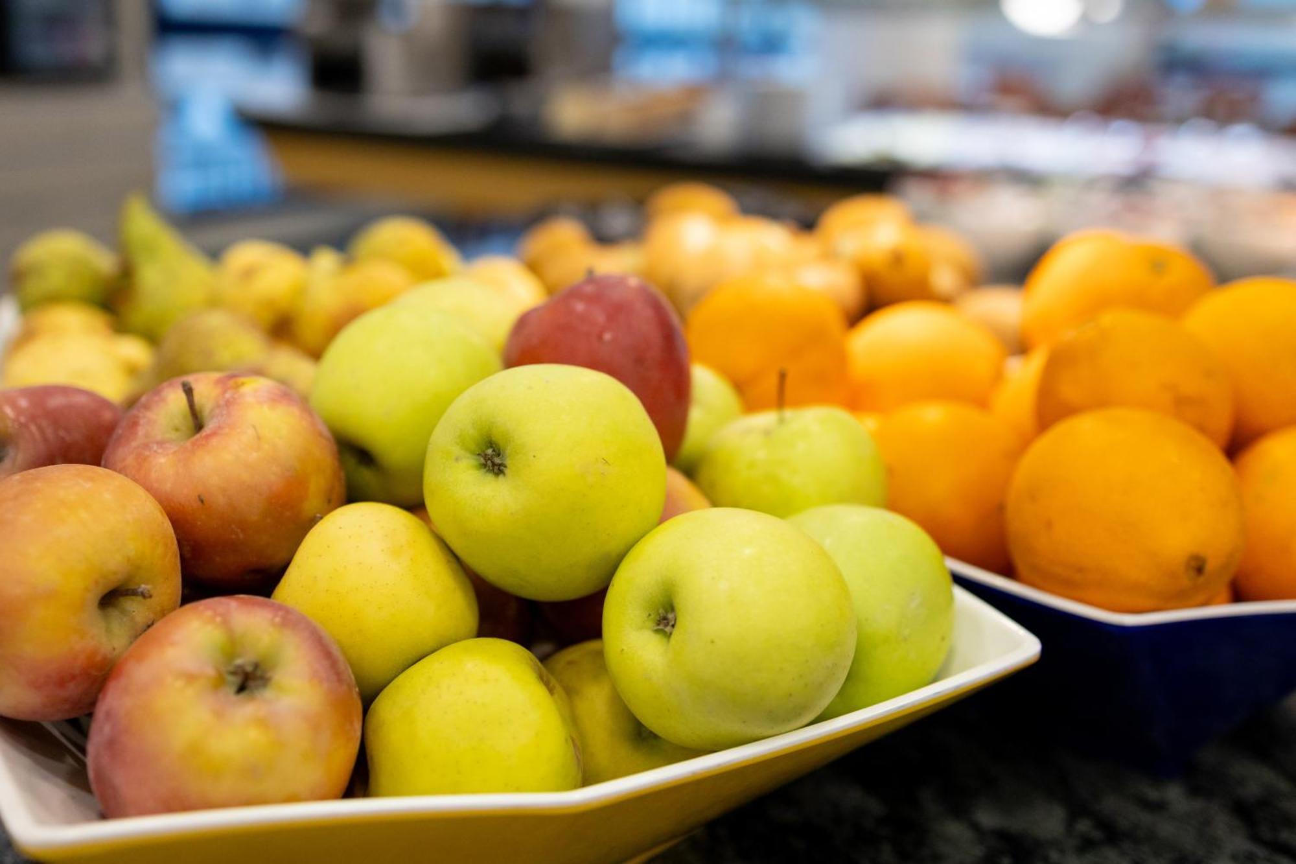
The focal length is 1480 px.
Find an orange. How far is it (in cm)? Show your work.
Location: (1126, 511)
Edge pixels: (1009, 496), (1240, 529)
Size in the image = √((1240 − 1009)² + (529 − 496)²) = 233 px
Physical size ≈ 8.2 cm
Distance = focal length × physical size / size in the image = 1480 × 8.2 / 233 = 52.1 cm
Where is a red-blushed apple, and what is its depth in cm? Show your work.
Location: (225, 712)
Edge pixels: (85, 748), (352, 678)
Size in the image = √((352 − 85)² + (748 − 678)²) = 276 px
Physical size ≈ 7.2 cm
Distance = focal length × physical size / size in the image = 1480 × 7.2 / 276 = 38.6 cm
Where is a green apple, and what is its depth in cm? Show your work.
Location: (727, 629)
Edge pixels: (605, 645), (854, 614)
Size in the image = √((854 − 605)² + (645 − 614)²) = 251 px
Physical size ≈ 7.0 cm
Distance = focal length × physical size / size in the image = 1480 × 7.0 / 251 = 41.3 cm
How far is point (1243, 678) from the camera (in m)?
0.516
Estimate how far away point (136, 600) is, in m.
0.421
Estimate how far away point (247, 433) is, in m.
0.461
